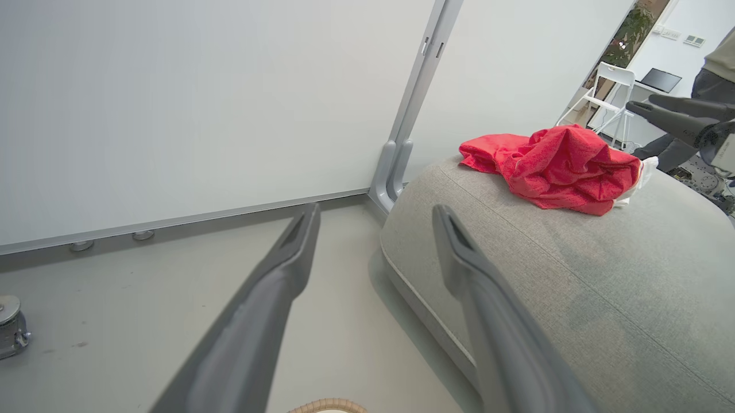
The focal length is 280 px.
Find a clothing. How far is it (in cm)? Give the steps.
Location: (551, 167)
Endpoints: (537, 206), (571, 125)
Apparent span = √((571 − 537)² + (206 − 125)²) = 88 px
Real span ≈ 12.4 cm
Depth = focal length × real span ÷ apparent span = 280 × 12.4 ÷ 88 = 39.5 cm
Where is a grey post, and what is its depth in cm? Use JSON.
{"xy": [407, 126], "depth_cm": 77.4}
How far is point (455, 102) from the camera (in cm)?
82.4
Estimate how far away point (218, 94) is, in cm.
46.3
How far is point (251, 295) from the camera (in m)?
0.07
